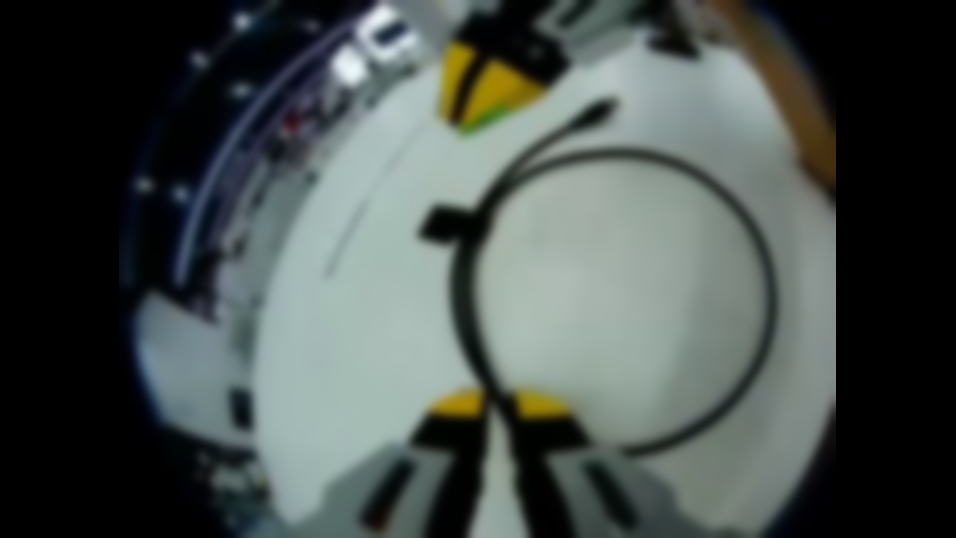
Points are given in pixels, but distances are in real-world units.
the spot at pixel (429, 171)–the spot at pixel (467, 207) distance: 97 millimetres
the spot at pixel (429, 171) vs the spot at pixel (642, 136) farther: the spot at pixel (429, 171)
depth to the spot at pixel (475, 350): 142 millimetres
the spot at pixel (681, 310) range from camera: 101 millimetres
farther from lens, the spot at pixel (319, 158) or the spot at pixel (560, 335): the spot at pixel (319, 158)
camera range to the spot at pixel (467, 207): 196 millimetres
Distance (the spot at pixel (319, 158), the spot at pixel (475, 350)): 2269 millimetres
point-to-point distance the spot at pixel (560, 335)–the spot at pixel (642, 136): 176 millimetres
